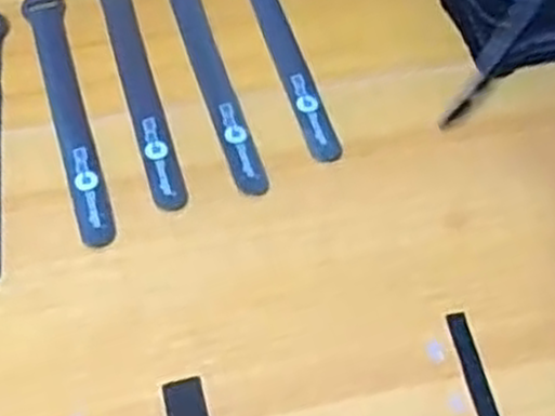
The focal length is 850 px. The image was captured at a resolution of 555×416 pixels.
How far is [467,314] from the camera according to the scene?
44.8cm

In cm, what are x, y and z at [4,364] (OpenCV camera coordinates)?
(-13.7, 7.9, 42.7)

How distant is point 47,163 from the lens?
0.491 m

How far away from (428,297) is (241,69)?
191mm

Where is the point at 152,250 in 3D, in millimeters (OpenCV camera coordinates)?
(-68, 23, 461)

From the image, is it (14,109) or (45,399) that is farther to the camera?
(14,109)

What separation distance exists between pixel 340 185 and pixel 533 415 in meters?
0.160

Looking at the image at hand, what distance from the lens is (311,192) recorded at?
18.85 inches

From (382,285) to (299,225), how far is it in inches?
2.23

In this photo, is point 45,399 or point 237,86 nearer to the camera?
point 45,399

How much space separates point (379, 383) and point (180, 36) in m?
0.262

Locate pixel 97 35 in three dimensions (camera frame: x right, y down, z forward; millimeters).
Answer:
(-115, -111, 545)

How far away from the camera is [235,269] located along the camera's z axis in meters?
0.452

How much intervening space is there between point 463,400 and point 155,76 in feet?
0.880

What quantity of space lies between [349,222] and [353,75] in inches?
5.17

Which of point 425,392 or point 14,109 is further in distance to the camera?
point 14,109

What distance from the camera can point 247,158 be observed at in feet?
1.621

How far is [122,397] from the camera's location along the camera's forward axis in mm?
418

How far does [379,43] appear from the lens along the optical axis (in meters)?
0.567

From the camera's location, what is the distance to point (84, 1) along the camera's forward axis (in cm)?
55.9

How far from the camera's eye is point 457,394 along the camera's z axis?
16.58 inches
